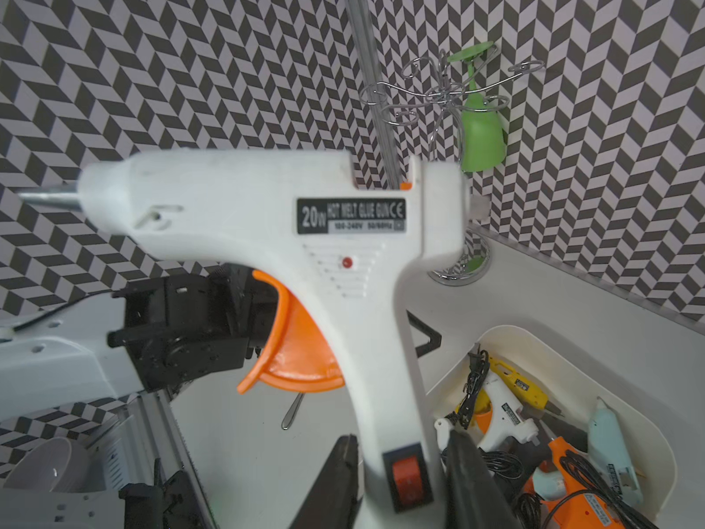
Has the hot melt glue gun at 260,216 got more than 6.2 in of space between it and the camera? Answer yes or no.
no
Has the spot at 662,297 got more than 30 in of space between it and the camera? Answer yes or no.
no
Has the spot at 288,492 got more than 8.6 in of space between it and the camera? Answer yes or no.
yes
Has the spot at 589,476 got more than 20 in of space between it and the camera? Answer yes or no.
no
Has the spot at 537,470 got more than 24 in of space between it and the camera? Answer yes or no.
no
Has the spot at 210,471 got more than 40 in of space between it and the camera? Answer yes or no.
no
